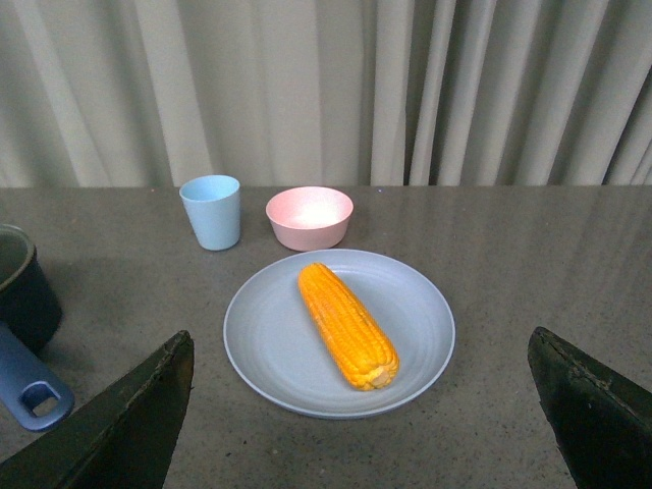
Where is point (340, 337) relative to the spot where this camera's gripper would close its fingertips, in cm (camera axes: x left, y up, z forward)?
(-0.5, -5.7, 26.5)

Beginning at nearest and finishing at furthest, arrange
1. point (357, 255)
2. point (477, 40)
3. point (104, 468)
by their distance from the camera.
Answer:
point (104, 468), point (357, 255), point (477, 40)

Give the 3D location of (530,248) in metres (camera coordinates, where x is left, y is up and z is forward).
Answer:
(-0.285, 0.002, 0.564)

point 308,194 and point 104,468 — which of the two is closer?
point 104,468

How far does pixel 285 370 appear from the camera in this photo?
1.244 feet

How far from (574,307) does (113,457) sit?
50.8 centimetres

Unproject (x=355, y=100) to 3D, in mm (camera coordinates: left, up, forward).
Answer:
(-47, 242, 658)

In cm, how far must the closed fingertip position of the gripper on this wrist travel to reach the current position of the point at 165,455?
4.9

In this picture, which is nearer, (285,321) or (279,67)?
(285,321)

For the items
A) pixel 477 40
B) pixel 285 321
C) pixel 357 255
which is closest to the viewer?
pixel 285 321

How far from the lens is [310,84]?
61.7 centimetres

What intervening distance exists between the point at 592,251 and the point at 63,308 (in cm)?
68.1

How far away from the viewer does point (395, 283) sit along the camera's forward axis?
1.539ft

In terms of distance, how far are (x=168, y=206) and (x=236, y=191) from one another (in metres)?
0.210

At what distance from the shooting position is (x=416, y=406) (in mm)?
353

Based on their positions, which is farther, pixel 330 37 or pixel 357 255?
pixel 330 37

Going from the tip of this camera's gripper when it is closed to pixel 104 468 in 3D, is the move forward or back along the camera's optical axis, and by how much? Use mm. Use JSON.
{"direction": "back", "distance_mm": 35}

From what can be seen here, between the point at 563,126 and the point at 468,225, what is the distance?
0.785 feet

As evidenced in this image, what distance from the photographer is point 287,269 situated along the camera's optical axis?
1.576 feet

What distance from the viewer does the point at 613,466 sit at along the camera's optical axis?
74mm

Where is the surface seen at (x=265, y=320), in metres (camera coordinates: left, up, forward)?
(0.064, -0.075, 0.430)

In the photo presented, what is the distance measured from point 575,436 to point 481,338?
0.357 meters

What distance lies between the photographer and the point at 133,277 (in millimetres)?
511

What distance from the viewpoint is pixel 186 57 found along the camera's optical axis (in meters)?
0.601

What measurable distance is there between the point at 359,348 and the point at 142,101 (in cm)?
57.5

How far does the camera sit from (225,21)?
0.603 meters

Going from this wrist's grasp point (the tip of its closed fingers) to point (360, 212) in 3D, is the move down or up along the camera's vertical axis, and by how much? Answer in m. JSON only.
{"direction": "up", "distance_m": 0.082}
